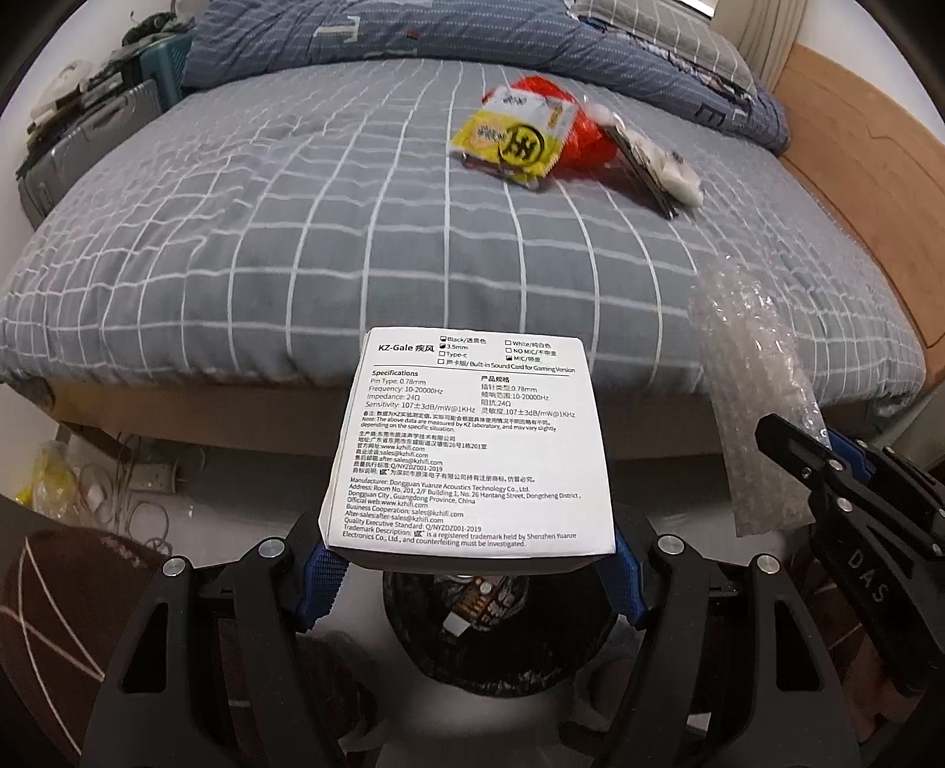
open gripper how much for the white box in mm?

Looks like 69 mm.

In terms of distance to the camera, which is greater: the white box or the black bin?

The black bin is deeper.

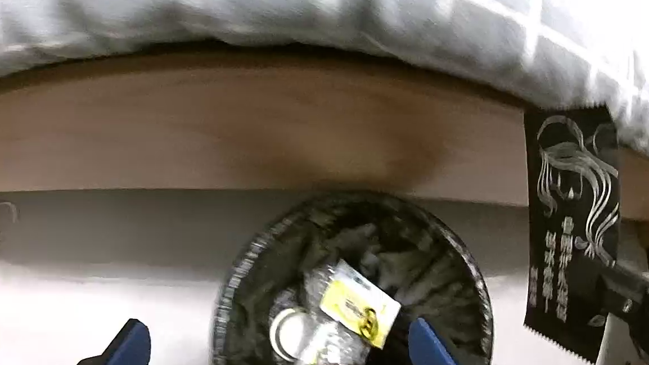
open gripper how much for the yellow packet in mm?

Looks like 62 mm.

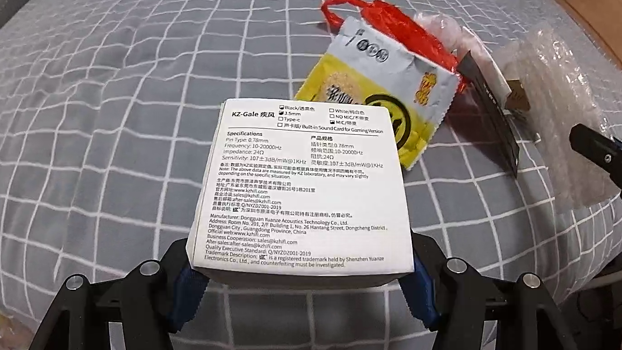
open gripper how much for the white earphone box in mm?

Looks like 69 mm.

